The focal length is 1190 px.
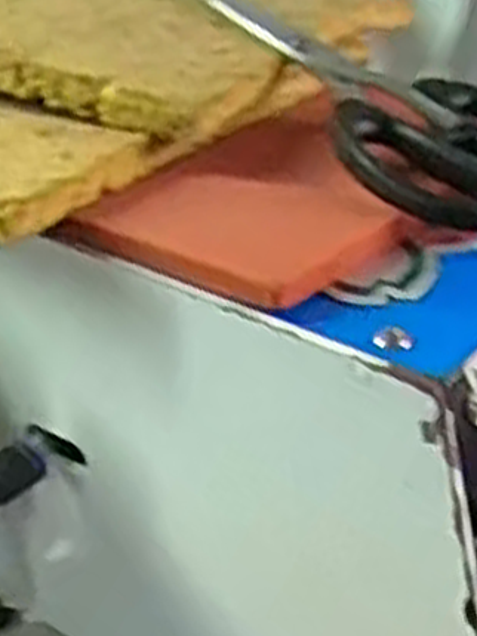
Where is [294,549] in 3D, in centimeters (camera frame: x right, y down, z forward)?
(1.5, 6.3, 31.9)

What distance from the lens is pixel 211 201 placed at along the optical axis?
1.106ft

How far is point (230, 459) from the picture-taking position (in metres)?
0.322

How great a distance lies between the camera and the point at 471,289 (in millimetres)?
307

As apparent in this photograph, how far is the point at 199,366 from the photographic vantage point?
314 millimetres

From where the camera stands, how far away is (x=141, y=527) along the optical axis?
1.185 feet

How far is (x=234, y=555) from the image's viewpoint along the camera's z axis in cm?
33.6

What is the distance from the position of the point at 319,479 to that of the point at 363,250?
2.40 inches

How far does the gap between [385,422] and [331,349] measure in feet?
0.070

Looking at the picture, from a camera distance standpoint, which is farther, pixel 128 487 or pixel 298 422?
pixel 128 487

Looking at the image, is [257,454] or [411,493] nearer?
[411,493]

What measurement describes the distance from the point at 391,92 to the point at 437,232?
0.062 m

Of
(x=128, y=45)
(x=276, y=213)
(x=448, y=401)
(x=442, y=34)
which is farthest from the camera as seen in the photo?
(x=442, y=34)

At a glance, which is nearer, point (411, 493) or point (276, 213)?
point (411, 493)

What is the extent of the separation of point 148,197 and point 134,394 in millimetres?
55

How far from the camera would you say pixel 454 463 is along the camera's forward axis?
27.1 centimetres

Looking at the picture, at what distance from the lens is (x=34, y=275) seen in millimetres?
342

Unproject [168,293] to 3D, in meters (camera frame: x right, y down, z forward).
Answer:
(-0.018, -0.006, 0.310)

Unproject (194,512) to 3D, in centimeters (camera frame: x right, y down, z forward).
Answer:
(-1.3, 5.6, 34.1)

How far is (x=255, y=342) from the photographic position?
0.967 feet

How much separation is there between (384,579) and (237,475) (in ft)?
0.165

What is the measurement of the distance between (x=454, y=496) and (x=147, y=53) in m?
0.176

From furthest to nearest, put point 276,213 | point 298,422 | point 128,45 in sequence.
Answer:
point 128,45, point 276,213, point 298,422
